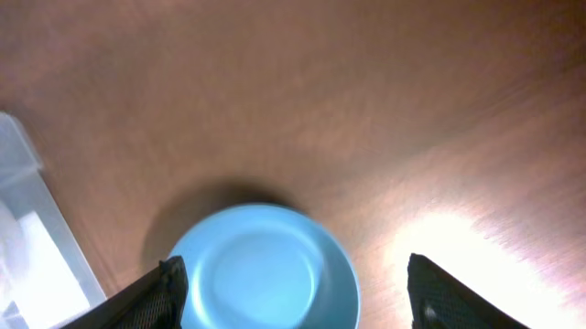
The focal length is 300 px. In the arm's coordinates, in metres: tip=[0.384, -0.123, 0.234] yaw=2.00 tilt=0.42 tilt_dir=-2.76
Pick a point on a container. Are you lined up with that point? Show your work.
Container: at (33, 247)
Going straight down, the gripper lands at: (286, 191)
Error right in the image ≈ -0.282 m
Error up in the image ≈ -0.062 m
Image right, in the arm's axes = (cos(yaw), sin(yaw)) = (cos(2.00), sin(2.00)) = (-0.416, 0.909)
Image up, in the arm's axes = (-sin(yaw), cos(yaw)) = (-0.909, -0.416)
Move = error right × image right + error up × image up = -0.282 × (-0.416, 0.909) + (-0.062) × (-0.909, -0.416) = (0.174, -0.231) m
Goal = tip + move = (0.384, -0.123) + (0.174, -0.231) = (0.558, -0.354) m
Distance to move = √(0.174² + (-0.231)²) = 0.289 m
Lined up (within 0.02 m)? 0.289 ≥ 0.02, so no
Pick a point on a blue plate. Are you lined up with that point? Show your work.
Blue plate: at (265, 269)
Going straight down, the gripper lands at: (286, 191)
Error right in the image ≈ -0.024 m
Error up in the image ≈ -0.089 m
Image right, in the arm's axes = (cos(yaw), sin(yaw)) = (cos(2.00), sin(2.00)) = (-0.416, 0.909)
Image up, in the arm's axes = (-sin(yaw), cos(yaw)) = (-0.909, -0.416)
Move = error right × image right + error up × image up = -0.024 × (-0.416, 0.909) + (-0.089) × (-0.909, -0.416) = (0.091, 0.015) m
Goal = tip + move = (0.384, -0.123) + (0.091, 0.015) = (0.475, -0.108) m
Distance to move = √(0.091² + 0.015²) = 0.092 m
Lined up (within 0.02 m)? 0.092 ≥ 0.02, so no
